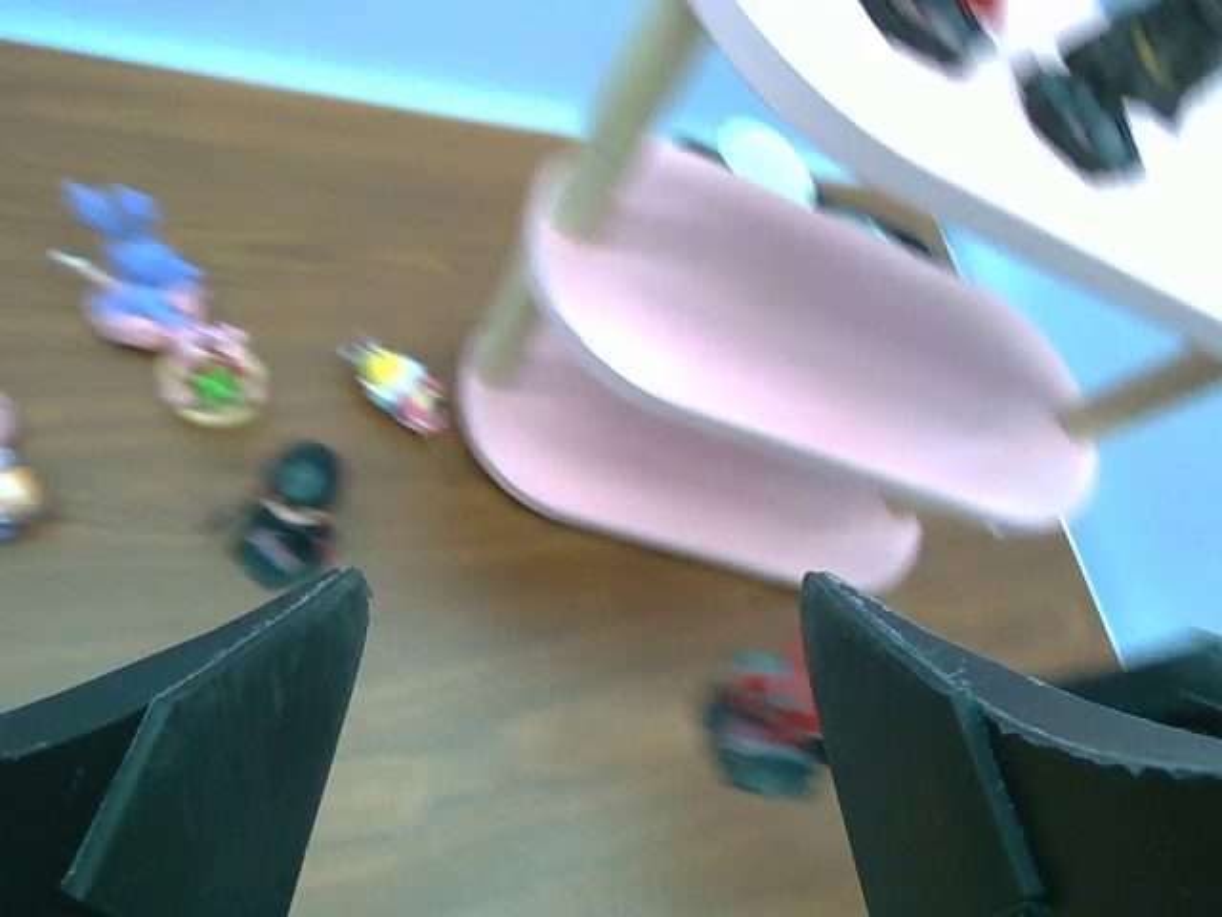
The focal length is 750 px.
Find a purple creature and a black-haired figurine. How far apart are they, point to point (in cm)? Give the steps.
Purple creature: pixel (146, 295), depth ≈ 44.4 cm
Black-haired figurine: pixel (294, 501), depth ≈ 37.9 cm
Gap in the image plane ≈ 17.0 cm
Depth gap = 44.4 − 37.9 = 6.5 cm
Straight-line distance = √(gap in the image plane² + depth gap²) = √(17.0² + 6.5²) = 18.2 cm
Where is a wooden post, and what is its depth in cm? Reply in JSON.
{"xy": [663, 39], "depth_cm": 27.7}
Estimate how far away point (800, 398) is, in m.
0.40
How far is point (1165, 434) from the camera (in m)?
0.72
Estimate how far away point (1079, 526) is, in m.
0.80
